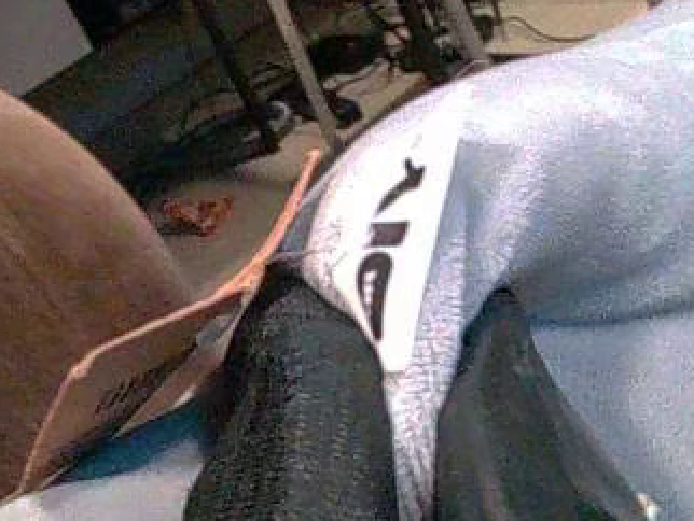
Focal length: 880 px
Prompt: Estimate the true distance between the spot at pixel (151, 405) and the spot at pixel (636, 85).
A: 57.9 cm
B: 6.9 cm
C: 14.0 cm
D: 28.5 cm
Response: B: 6.9 cm

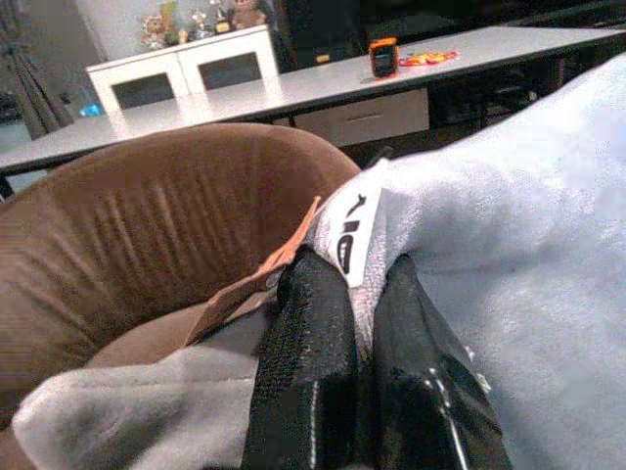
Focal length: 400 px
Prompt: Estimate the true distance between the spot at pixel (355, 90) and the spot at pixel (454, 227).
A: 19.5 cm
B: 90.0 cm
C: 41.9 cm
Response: B: 90.0 cm

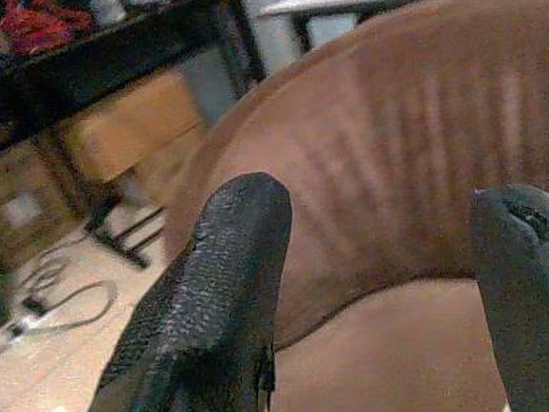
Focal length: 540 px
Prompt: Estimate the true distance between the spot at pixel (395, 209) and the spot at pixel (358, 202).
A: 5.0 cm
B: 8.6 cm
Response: A: 5.0 cm

